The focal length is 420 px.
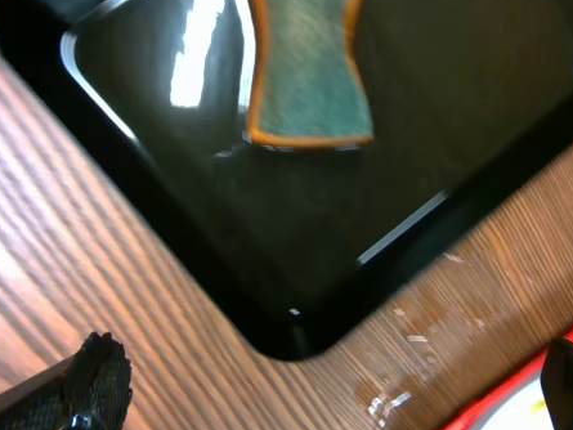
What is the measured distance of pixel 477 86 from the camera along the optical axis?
21.4 cm

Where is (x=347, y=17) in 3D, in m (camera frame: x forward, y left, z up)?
(0.177, -0.026, 0.085)

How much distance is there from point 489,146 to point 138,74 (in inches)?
7.15

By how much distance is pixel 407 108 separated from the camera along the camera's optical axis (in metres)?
0.213

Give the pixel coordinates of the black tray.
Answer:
(477, 124)

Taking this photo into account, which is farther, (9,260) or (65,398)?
(9,260)

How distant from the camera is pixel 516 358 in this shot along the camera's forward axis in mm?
236

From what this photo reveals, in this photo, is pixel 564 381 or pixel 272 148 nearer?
pixel 564 381

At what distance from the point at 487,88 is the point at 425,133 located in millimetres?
43

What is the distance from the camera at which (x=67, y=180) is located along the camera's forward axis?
0.206m

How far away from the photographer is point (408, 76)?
21.1 cm

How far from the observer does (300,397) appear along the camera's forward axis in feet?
0.745

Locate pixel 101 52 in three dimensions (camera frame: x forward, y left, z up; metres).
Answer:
(0.199, 0.083, 0.074)

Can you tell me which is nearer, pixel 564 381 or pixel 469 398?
pixel 564 381

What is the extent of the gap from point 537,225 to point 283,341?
0.523 ft

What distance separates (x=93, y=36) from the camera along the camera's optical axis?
0.649 ft

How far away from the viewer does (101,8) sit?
0.645ft

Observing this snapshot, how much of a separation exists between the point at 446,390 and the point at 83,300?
0.201 meters

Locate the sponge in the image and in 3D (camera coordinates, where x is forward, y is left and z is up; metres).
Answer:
(307, 77), at (0.176, -0.009, 0.058)
